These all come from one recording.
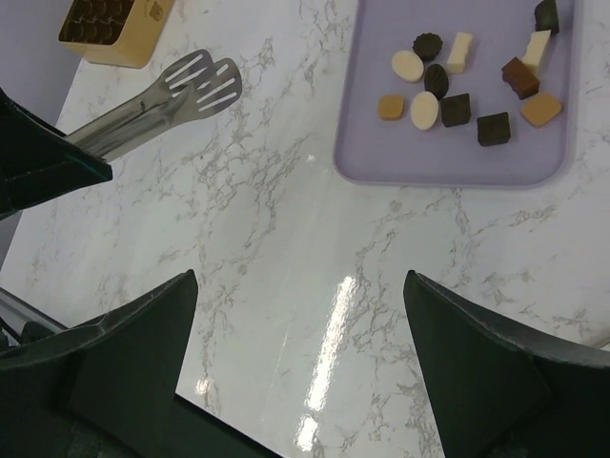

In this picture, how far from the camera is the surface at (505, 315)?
about 32.4 cm
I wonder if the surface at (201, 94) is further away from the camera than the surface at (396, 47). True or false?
false
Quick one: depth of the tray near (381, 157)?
about 40.2 cm
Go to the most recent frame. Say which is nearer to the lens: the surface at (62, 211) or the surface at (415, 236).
the surface at (415, 236)
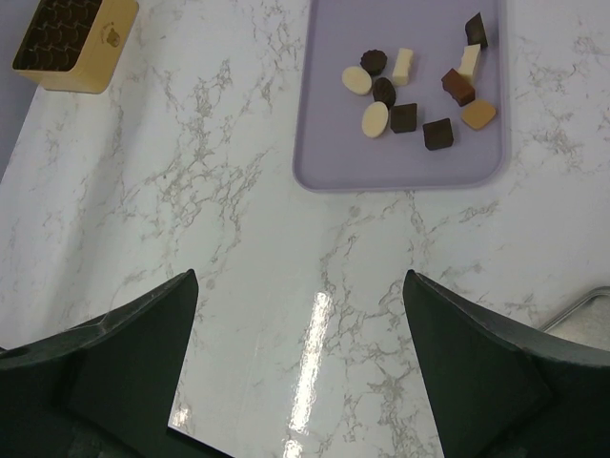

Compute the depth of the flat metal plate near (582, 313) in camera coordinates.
about 30.5 cm
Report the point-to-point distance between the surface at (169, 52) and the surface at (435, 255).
about 50.9 cm
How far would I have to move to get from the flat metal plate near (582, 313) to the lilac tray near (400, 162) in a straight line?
about 21.1 cm
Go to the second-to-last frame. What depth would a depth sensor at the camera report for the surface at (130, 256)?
about 53.7 cm
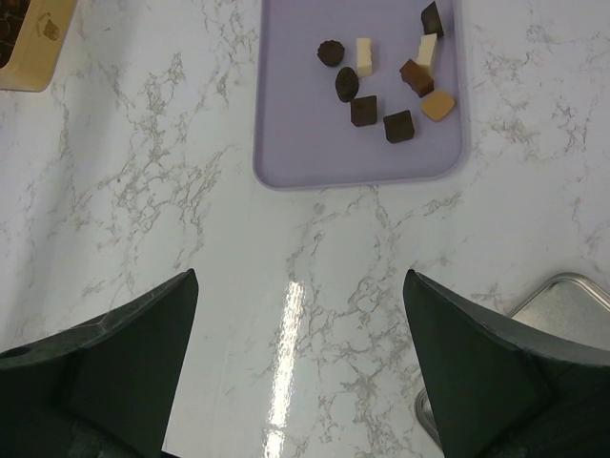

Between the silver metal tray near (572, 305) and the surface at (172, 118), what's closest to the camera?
the silver metal tray near (572, 305)
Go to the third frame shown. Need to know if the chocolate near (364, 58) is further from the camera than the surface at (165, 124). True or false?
false
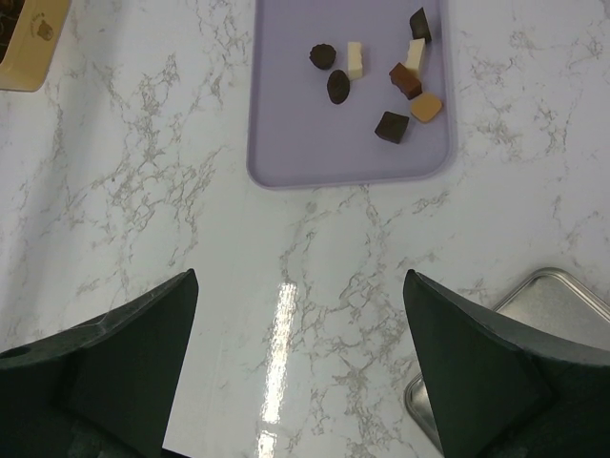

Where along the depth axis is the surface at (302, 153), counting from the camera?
about 42.1 cm
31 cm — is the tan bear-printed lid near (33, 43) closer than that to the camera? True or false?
false
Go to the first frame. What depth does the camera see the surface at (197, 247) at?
about 48.6 cm
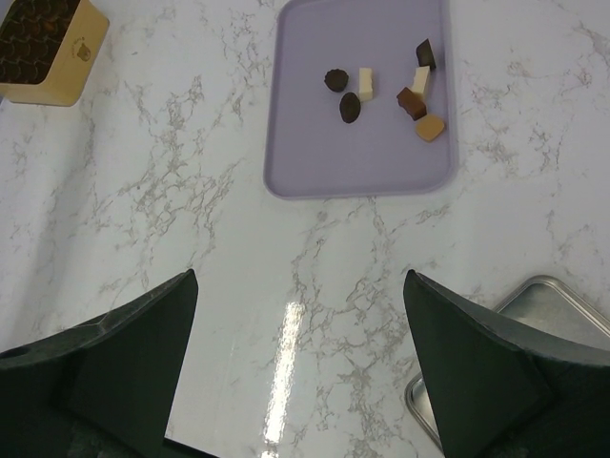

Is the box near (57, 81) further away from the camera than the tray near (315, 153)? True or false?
true
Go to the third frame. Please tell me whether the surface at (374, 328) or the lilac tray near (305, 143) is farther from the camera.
the lilac tray near (305, 143)
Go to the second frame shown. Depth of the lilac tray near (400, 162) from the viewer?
about 39.6 cm
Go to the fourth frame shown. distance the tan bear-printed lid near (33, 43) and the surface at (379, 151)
about 54.9 cm
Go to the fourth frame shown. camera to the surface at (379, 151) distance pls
about 39.5 cm
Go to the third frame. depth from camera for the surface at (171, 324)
about 12.0 cm
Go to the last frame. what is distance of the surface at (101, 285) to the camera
about 51.1 cm
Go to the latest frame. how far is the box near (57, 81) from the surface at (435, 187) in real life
about 60.3 cm
